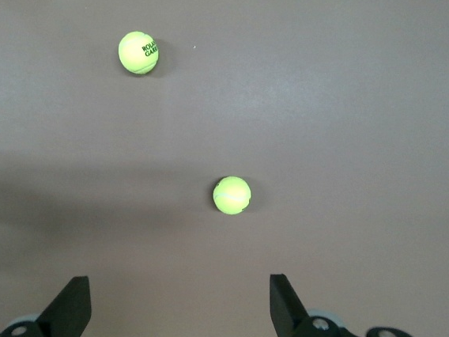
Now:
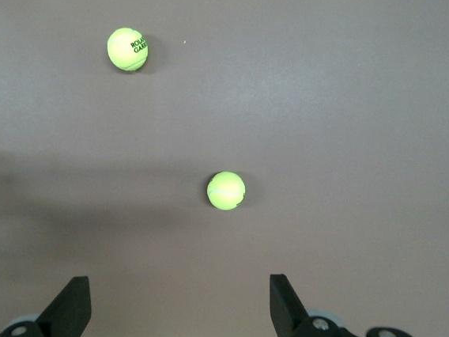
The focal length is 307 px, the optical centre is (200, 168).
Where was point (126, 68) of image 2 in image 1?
[136, 71]
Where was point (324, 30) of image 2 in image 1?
[332, 39]
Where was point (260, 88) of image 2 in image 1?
[268, 95]
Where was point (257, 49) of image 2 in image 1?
[266, 56]
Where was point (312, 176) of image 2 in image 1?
[317, 183]
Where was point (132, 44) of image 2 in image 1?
[143, 48]
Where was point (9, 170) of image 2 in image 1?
[15, 169]
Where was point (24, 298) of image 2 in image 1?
[25, 298]
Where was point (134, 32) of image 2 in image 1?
[146, 35]
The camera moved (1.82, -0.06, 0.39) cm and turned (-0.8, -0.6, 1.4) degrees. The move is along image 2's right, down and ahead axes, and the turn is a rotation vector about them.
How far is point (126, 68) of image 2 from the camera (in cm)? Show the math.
In image 1: (136, 71)
Lens distortion: small
Corrected for the turn = (136, 71) rotated by (0.8, 0.6, -1.4) degrees = (137, 68)
Parallax in x = 137 - 126 = 11 px
Pixels from centre = 137 - 200 = -63 px
Depth = (focal length * move right - pixels from centre * move ahead) / parallax = (307 * 1.82 - (-63) * 0.39) / 11 = (558.74 - (-24.57)) / 11 = 583.31 / 11 = 53.0 cm
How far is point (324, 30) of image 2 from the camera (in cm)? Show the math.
In image 1: (332, 39)
Lens distortion: small
Corrected for the turn = (332, 39) rotated by (0.8, 0.6, -1.4) degrees = (333, 30)
Parallax in x = 333 - 324 = 9 px, too small to triangulate
Estimated depth: about 53.7 cm
